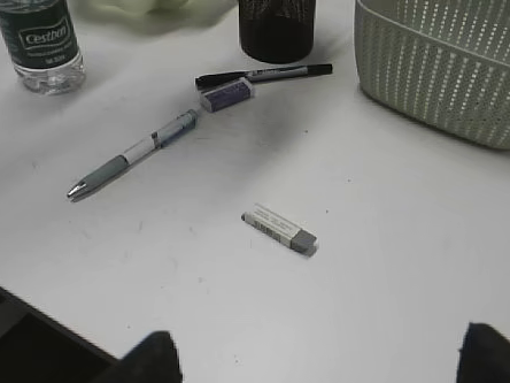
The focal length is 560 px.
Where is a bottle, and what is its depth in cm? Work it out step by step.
Position in the image: (36, 28)
Endpoints: (9, 52), (73, 33)
Apparent span = √((73 - 9)² + (52 - 33)²) = 67 px
True span ≈ 5.3 cm
Distance from the camera = focal length × true span / apparent span = 560 × 5.3 / 67 = 44.3 cm
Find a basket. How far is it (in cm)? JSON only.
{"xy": [478, 69], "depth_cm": 44.9}
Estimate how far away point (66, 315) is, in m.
0.37
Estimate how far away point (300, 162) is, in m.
0.48
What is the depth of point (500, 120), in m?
0.48
